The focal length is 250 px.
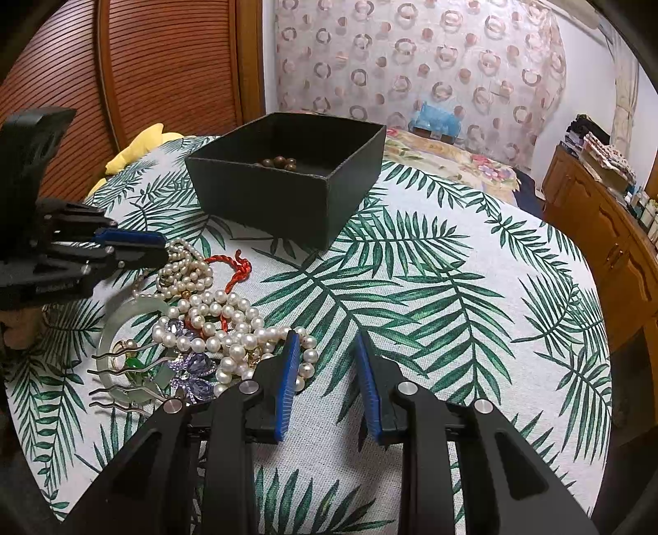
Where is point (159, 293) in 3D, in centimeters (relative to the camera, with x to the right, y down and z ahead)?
(-11.8, 1.1, 14.9)

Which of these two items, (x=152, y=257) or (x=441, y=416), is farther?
(x=152, y=257)

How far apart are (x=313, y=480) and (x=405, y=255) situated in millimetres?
149

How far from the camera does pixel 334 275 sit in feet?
0.527

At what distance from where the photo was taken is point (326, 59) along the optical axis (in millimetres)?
1453

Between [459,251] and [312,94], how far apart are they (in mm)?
2192

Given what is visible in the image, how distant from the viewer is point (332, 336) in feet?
0.438

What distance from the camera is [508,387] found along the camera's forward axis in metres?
0.108

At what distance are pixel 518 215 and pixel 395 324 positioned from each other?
0.694 feet

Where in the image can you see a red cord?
(237, 270)

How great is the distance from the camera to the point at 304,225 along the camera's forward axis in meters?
0.161

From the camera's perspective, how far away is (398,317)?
141 millimetres

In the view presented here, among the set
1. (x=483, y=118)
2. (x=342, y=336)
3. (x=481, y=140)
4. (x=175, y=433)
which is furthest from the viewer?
(x=481, y=140)

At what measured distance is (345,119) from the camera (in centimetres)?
20.9

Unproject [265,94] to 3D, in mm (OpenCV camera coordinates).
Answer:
(-575, -1682, 1832)

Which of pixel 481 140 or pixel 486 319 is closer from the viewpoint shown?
pixel 486 319

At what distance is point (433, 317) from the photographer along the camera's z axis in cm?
14.0

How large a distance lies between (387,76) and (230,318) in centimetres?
205.1
